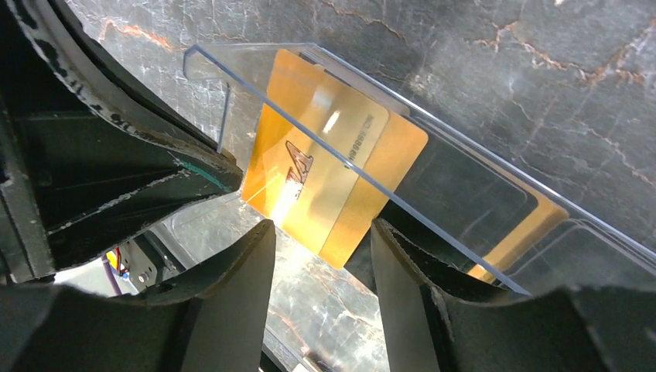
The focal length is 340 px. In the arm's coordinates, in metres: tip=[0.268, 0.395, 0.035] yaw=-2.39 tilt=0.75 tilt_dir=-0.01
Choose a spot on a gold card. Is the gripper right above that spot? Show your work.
Gold card: pixel (304, 190)
Going straight down, the gripper lands at: (331, 220)
Error right in the picture ≈ -0.012 m
Error up in the picture ≈ 0.013 m
Picture right, in the arm's axes = (cos(yaw), sin(yaw)) = (cos(-2.39), sin(-2.39)) = (-0.731, -0.683)
Picture up, in the arm's axes = (-sin(yaw), cos(yaw)) = (0.683, -0.731)
Move = error right * picture right + error up * picture up = -0.012 * (-0.731, -0.683) + 0.013 * (0.683, -0.731) = (0.018, -0.001) m
Target = tip + move = (0.268, 0.395) + (0.018, -0.001) = (0.286, 0.394) m
Length of the move = sqrt(0.018^2 + (-0.001)^2) = 0.018 m
Lined up (within 0.02 m)? 0.018 < 0.02, so yes
